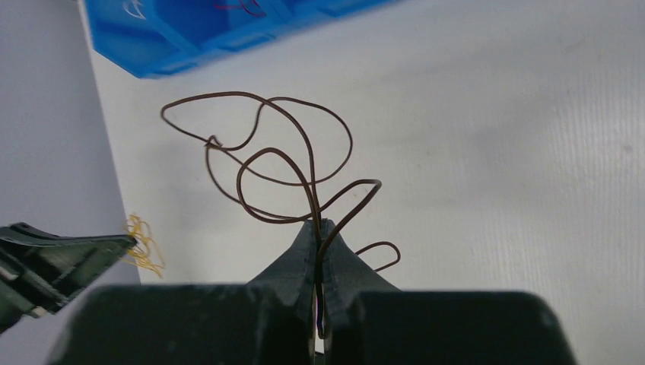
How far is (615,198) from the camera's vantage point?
0.867 feet

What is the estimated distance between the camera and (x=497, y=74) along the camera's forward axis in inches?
11.59

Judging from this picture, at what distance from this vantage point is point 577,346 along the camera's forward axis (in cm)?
29.7

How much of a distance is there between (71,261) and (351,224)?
1.019 ft

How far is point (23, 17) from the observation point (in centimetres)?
65.6

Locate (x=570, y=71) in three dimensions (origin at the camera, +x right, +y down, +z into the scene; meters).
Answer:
(0.205, -0.091, 0.265)

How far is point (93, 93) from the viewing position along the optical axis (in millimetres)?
745

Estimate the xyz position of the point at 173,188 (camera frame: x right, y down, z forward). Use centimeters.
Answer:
(-27.8, 1.2, 60.9)

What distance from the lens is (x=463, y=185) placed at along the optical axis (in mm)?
327

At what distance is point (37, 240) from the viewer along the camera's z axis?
334mm

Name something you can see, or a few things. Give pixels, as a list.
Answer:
- brown wire (312,179)

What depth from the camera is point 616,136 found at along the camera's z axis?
0.843 feet

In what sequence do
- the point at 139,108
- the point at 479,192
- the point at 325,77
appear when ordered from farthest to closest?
the point at 139,108
the point at 325,77
the point at 479,192

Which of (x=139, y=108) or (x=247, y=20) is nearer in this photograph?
(x=247, y=20)

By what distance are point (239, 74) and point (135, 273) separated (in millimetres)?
626

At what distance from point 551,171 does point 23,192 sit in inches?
34.48

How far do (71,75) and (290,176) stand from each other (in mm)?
617

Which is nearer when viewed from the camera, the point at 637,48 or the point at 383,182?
the point at 637,48
